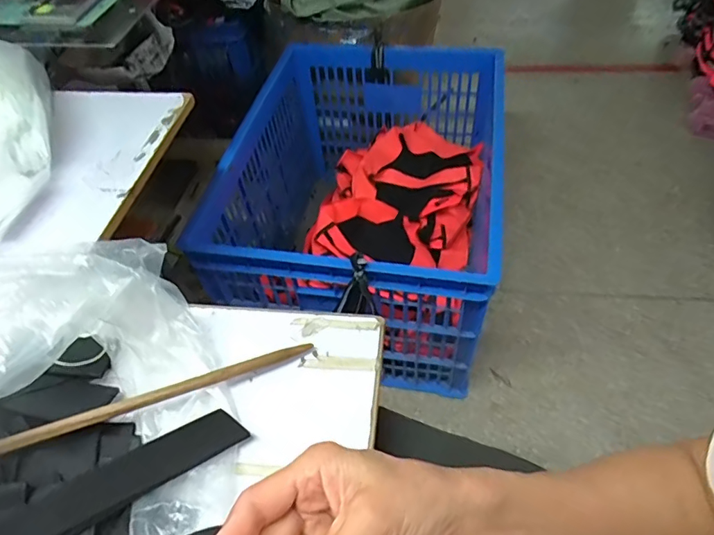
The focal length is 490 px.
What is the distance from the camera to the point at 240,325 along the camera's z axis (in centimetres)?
51.4

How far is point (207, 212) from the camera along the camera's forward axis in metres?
1.104

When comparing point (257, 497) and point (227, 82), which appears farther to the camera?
point (227, 82)

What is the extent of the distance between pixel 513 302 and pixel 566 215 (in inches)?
17.50

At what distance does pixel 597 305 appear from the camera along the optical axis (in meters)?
1.370

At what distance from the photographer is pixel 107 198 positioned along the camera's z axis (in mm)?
627

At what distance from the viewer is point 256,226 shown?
1290mm

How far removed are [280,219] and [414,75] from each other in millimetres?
564

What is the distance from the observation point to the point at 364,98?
148.5cm

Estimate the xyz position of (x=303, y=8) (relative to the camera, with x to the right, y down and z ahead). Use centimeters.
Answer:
(-14.7, -70.8, 134.4)

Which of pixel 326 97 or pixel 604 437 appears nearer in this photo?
pixel 604 437

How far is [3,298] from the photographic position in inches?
16.11

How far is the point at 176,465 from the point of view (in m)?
0.410

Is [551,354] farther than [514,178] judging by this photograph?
No

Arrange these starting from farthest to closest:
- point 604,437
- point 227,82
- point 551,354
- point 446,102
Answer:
point 227,82 → point 446,102 → point 551,354 → point 604,437

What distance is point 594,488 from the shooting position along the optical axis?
0.289 m

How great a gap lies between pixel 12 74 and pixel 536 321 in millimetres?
1275

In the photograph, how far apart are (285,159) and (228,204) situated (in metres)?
0.333

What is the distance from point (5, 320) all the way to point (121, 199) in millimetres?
265

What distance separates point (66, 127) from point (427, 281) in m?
0.629

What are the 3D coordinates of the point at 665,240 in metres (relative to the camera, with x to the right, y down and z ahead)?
(0.959, -0.085, 1.530)

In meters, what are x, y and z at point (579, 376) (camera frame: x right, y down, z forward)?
(0.564, 0.277, 1.247)

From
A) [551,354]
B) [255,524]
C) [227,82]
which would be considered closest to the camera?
[255,524]
